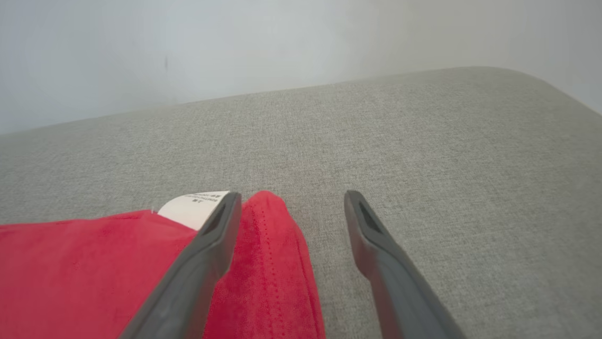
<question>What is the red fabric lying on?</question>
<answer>a grey fabric-like surface</answer>
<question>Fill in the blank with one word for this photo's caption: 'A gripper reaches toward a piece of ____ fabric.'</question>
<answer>red</answer>
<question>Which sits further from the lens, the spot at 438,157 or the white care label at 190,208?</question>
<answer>The spot at 438,157</answer>
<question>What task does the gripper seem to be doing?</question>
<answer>picking up red cloth</answer>
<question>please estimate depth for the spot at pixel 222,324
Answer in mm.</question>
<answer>About 100 millimeters</answer>
